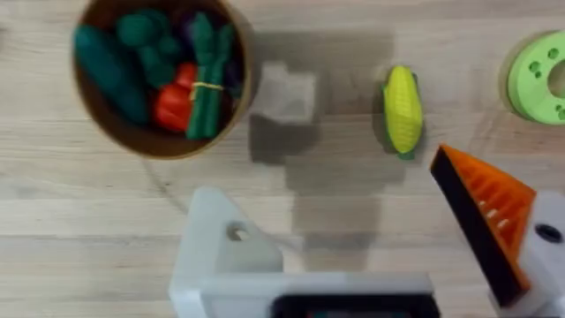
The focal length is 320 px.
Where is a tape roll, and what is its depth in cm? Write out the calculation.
Position in the image: (540, 106)
Opposite edges: (535, 41), (535, 120)
Size in pixels = 120 − 41 = 79 px
Real size ≈ 7.6 cm
Distance from the camera = focal length × real size / size in pixels = 320 × 7.6 / 79 = 30.8 cm
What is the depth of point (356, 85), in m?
0.348
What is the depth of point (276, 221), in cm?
36.0
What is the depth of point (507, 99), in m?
0.342
